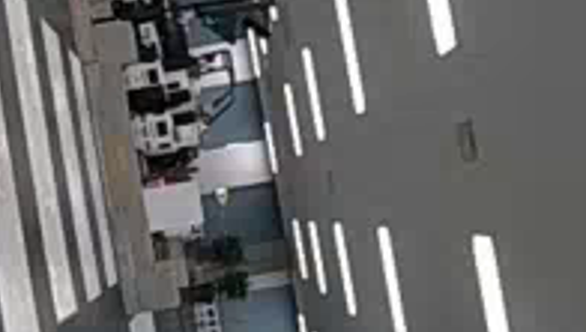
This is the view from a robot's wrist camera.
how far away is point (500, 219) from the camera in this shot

I'd estimate 401.0 cm.

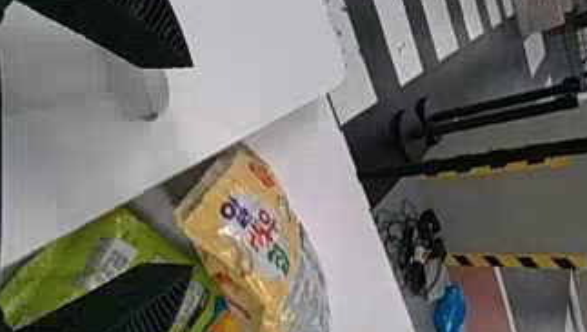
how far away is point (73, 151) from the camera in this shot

I'd estimate 29.8 cm.

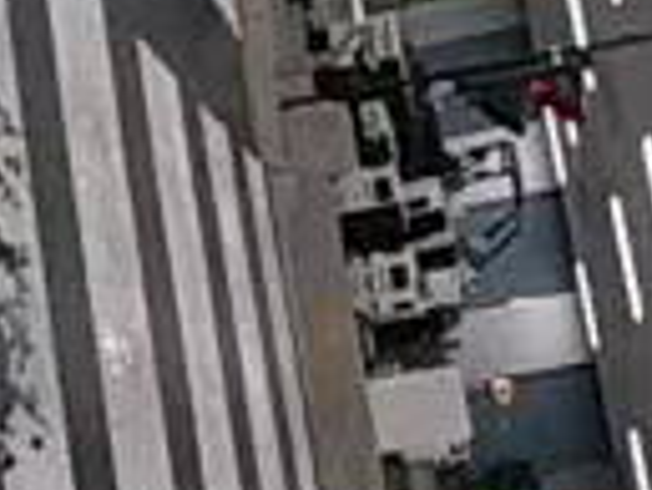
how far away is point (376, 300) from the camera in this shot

I'd estimate 934.5 cm.

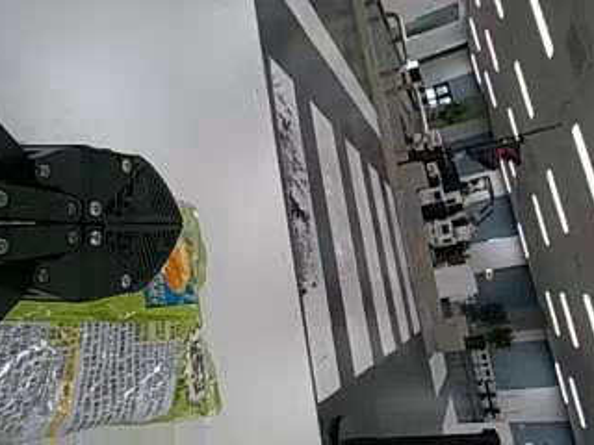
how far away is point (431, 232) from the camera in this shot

I'd estimate 878.8 cm.

